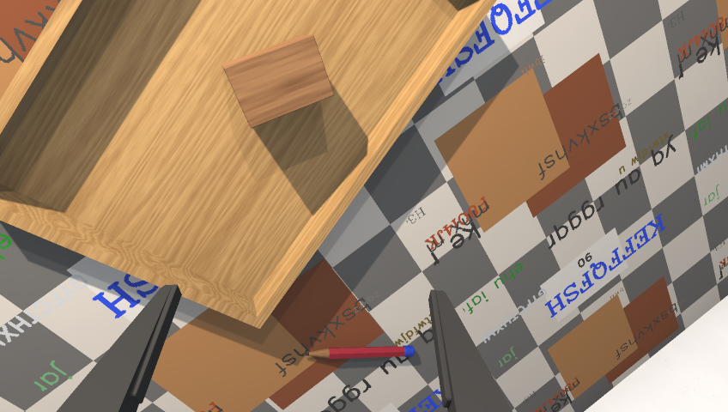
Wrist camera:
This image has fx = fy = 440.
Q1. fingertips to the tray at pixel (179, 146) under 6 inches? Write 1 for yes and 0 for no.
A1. 0

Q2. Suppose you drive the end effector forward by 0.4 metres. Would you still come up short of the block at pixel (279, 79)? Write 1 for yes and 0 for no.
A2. 0

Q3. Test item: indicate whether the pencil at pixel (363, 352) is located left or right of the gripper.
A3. right

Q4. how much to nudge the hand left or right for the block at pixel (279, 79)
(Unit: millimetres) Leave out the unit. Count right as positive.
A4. -33

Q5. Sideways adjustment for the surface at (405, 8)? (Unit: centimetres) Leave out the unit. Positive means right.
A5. 4.3

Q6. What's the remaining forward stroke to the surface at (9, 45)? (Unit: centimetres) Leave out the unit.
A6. 17.3

